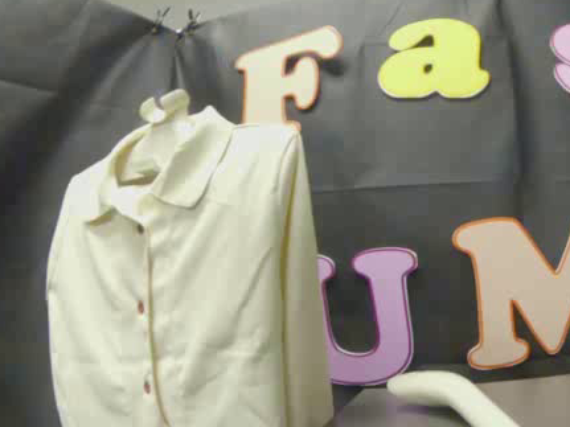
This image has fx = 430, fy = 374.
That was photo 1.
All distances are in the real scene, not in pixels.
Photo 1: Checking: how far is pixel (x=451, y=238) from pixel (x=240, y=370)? 53.7 cm
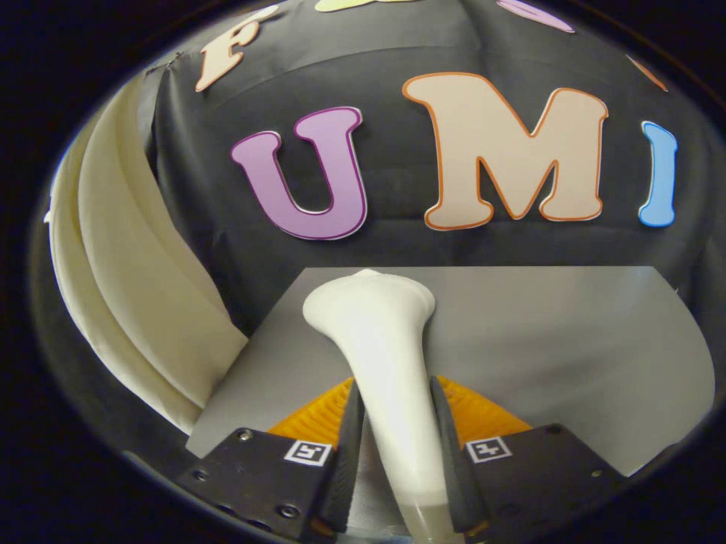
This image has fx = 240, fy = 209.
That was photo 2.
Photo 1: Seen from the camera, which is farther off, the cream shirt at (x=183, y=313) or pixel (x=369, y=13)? pixel (x=369, y=13)
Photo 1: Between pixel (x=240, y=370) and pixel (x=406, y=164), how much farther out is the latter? 42.9 cm
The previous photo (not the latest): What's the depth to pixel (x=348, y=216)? 86.9 cm
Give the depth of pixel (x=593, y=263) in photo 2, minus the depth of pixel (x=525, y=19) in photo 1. -43.8 cm
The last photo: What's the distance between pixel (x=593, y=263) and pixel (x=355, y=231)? 56.0 cm
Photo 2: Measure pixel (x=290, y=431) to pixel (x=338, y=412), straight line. 2.9 cm
